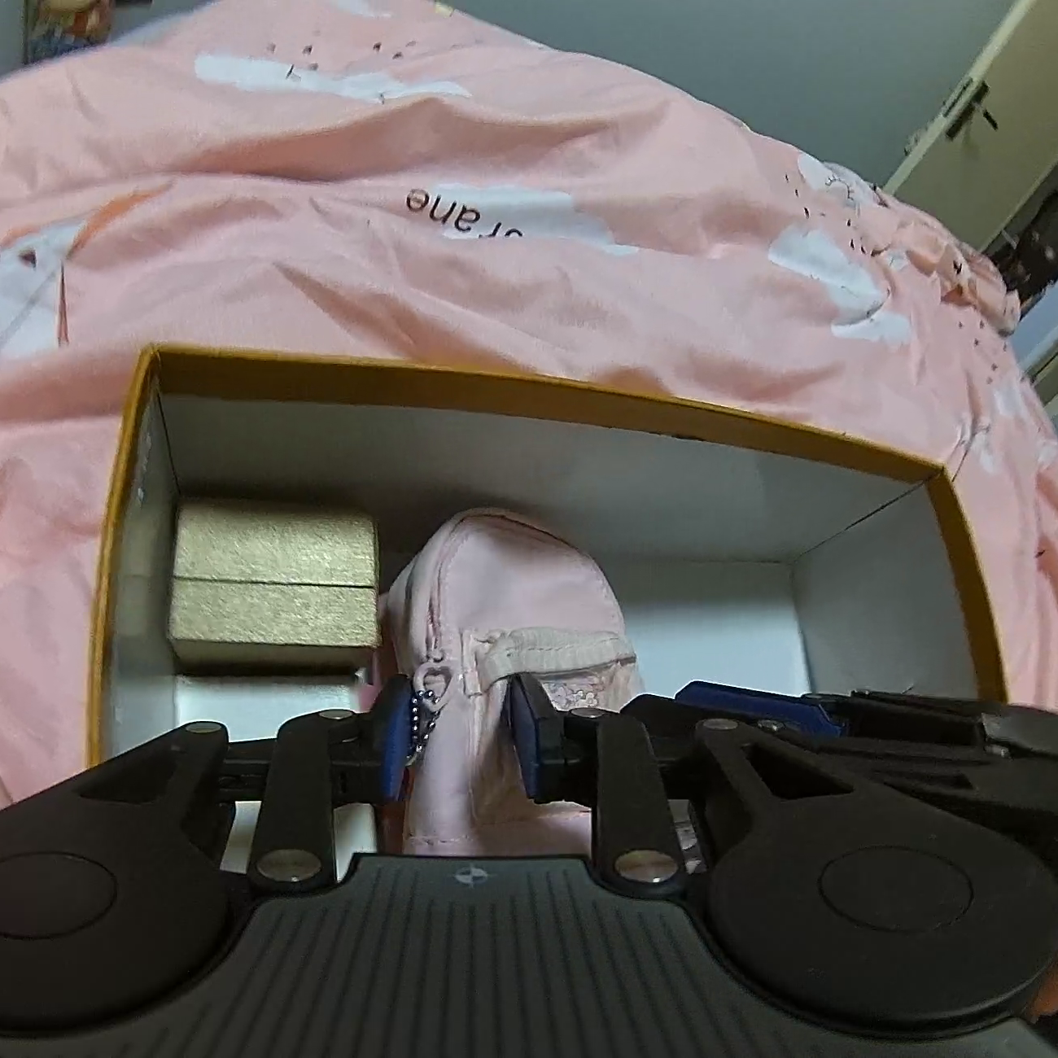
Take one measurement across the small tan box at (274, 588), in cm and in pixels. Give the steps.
Physical size ≈ 4.6 cm
Opposite edges: (272, 668), (277, 507)
Apparent size = √((277 - 272)² + (668 - 507)²) = 161 px
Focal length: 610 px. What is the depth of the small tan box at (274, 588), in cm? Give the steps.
Distance = focal length · physical size / apparent size = 610 · 4.6 / 161 = 17.4 cm
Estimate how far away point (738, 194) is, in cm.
40.7
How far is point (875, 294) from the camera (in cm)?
53.0
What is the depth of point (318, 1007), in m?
0.041
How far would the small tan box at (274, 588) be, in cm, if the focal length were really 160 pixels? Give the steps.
Distance = focal length · physical size / apparent size = 160 · 4.6 / 161 = 4.6 cm
